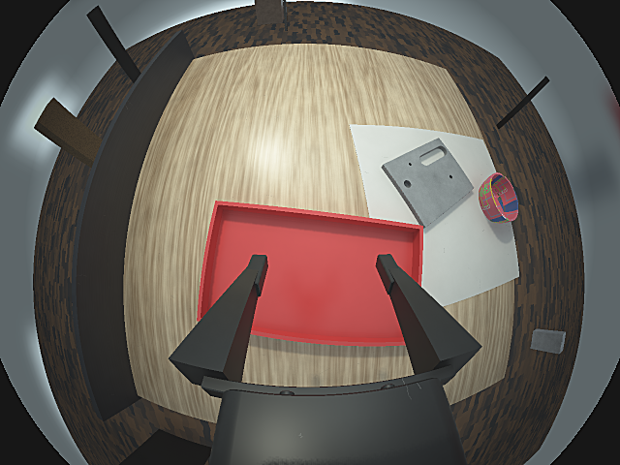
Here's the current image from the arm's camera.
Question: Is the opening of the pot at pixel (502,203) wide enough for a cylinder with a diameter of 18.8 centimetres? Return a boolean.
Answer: False

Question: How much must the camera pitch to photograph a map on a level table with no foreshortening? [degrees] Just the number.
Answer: 12

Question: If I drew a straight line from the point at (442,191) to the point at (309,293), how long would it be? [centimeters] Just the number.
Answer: 28.4

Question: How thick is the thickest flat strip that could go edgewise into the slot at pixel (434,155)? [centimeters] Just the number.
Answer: 2.2

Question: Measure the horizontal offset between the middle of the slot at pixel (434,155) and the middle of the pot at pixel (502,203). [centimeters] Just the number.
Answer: 17.4

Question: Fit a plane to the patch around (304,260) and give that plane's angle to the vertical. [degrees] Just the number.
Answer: 90

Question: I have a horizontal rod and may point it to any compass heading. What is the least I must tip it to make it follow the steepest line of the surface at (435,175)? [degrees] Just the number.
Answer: 0

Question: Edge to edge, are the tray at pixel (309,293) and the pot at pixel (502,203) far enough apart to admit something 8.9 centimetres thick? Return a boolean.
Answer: True

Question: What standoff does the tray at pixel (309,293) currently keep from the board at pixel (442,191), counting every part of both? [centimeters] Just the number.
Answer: 1.4

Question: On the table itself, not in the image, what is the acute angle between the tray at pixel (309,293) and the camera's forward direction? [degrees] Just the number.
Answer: 88

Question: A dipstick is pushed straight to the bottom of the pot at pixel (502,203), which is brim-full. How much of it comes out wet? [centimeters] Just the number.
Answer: 4.0

